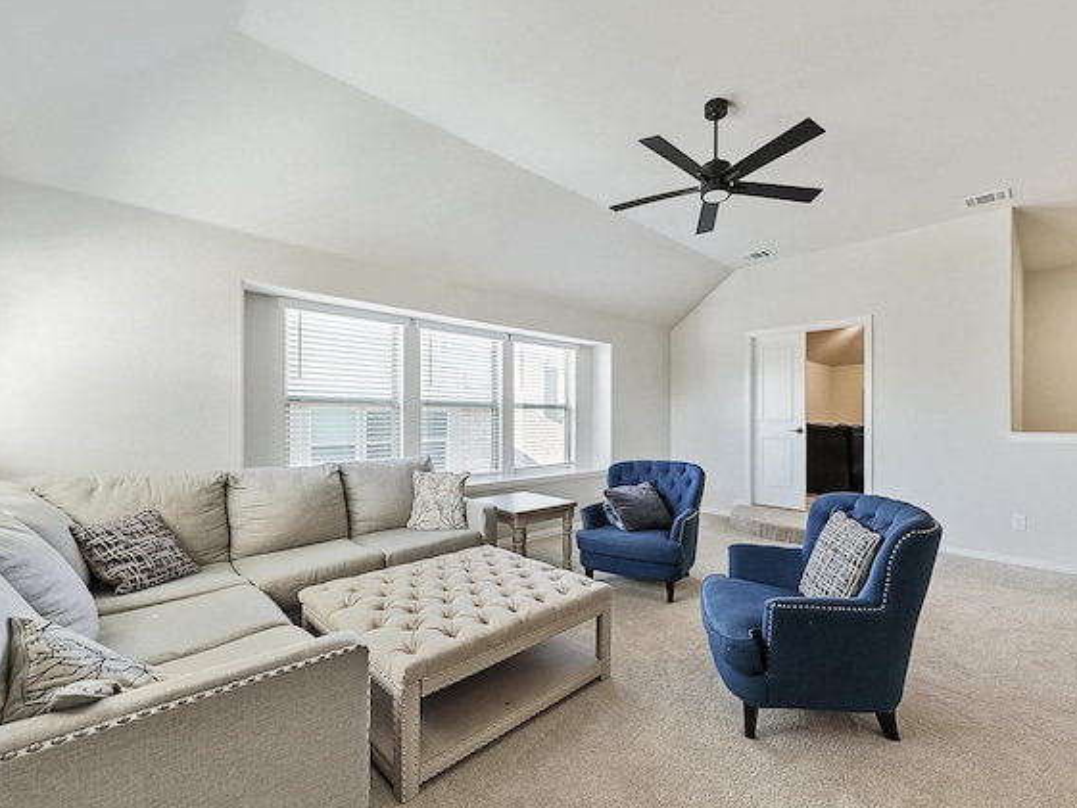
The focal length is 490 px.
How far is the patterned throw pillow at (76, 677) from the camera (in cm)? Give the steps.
Endpoints: (5, 677), (156, 677)
True size ≈ 32.6 cm
Size in the image = 156 − 5 = 151 px
Distance from the camera = focal length × true size ÷ size in the image = 490 × 32.6 ÷ 151 = 105.8 cm
